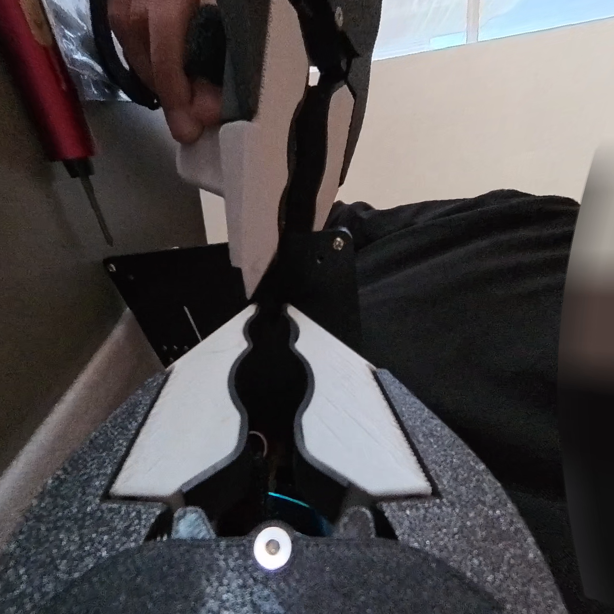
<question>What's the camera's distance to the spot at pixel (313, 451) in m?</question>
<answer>0.069</answer>
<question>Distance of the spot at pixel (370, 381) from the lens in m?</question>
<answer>0.091</answer>
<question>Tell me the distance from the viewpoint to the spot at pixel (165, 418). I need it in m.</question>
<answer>0.074</answer>
